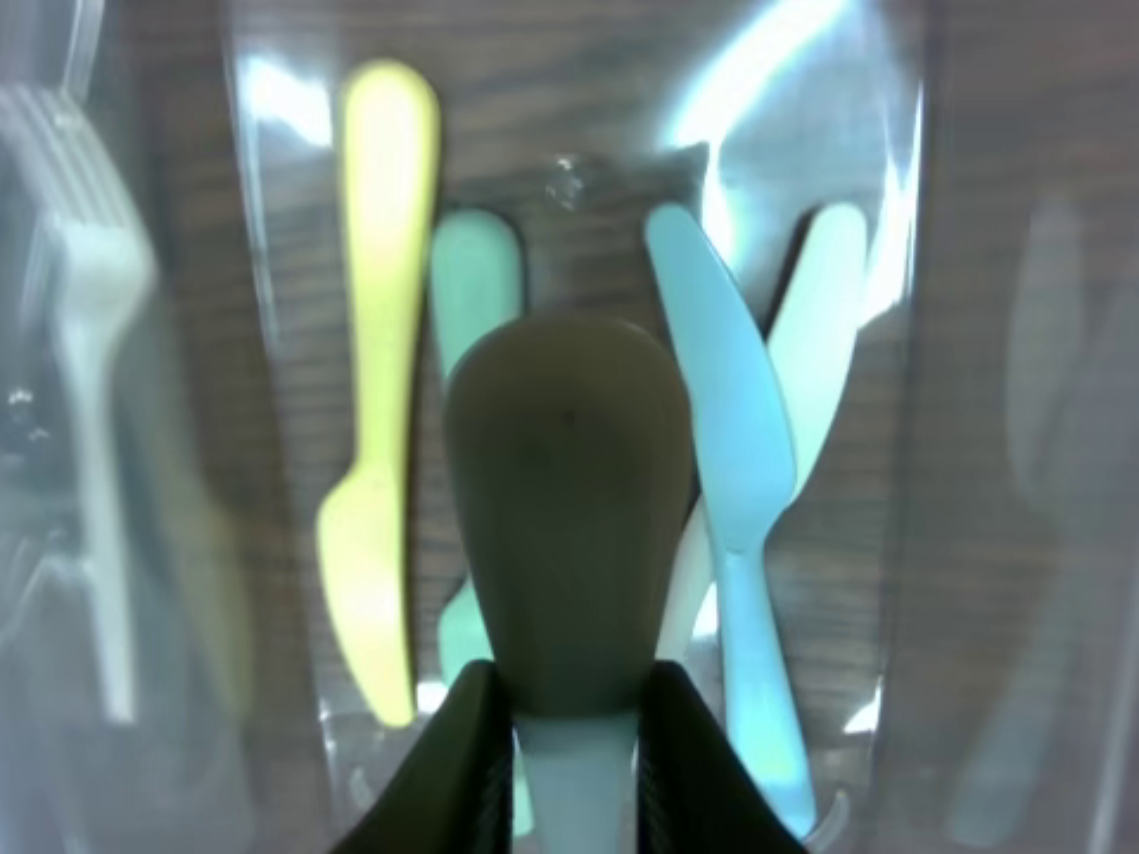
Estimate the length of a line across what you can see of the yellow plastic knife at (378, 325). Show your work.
Actual span ≈ 16.7 cm
Opposite edges: (362, 690), (390, 62)
Apparent span = √((390 − 362)² + (690 − 62)²) = 629 px
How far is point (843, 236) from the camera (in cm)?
17.3
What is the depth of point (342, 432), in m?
0.21
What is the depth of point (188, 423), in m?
0.21
